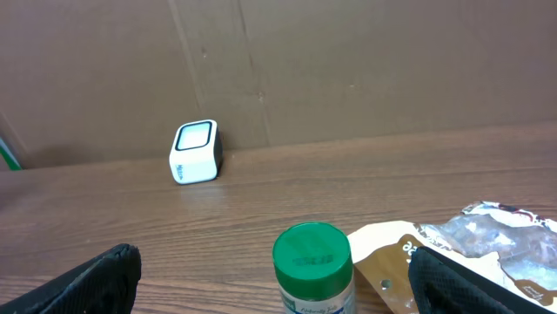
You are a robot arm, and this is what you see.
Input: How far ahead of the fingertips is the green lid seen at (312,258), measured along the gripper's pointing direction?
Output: Depth-wise, along the approach, the green lid seen at (312,258) lies in front of the fingers by 98 mm.
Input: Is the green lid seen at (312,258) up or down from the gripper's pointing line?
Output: In the gripper's frame, pointing straight at the green lid seen at (312,258) requires the gripper to move down.
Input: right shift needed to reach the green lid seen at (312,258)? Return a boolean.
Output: True
